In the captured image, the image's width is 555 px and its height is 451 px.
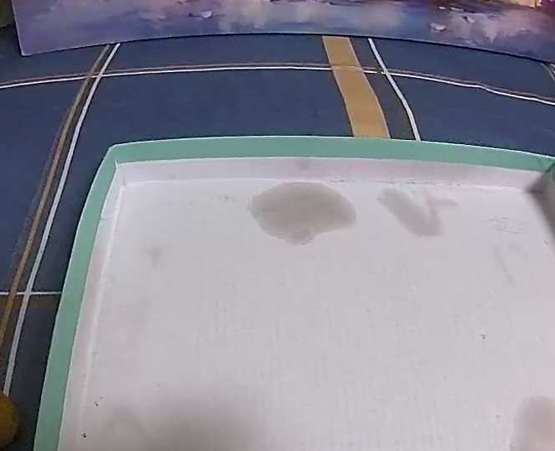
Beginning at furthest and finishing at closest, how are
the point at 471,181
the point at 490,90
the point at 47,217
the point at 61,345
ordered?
the point at 490,90, the point at 471,181, the point at 47,217, the point at 61,345

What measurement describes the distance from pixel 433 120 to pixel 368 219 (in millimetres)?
121

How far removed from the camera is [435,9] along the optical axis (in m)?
0.457

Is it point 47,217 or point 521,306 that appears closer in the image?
point 521,306

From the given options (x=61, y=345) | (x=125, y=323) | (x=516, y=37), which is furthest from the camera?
(x=516, y=37)

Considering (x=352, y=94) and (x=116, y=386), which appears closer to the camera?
(x=116, y=386)

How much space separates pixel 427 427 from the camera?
21.3 centimetres

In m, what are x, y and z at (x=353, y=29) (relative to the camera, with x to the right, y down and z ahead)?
(0.074, -0.190, 0.469)

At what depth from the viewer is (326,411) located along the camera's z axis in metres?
0.217

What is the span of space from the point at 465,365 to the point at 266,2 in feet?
1.197

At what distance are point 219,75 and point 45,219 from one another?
0.610ft

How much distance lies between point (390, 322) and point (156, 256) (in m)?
0.129

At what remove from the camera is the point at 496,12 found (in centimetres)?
45.7

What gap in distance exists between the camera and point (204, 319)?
0.249m

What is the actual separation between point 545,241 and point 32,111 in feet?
1.267

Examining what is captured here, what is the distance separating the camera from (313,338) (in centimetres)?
24.3

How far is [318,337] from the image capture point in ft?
0.801

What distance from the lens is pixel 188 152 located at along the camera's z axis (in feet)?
1.006

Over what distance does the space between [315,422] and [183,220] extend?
14.0cm

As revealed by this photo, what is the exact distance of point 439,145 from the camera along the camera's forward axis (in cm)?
31.1

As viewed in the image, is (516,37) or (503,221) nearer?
(503,221)

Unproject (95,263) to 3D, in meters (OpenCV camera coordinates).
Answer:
(-0.096, 0.018, 0.261)

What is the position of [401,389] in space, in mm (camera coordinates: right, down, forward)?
(59, 74, 226)
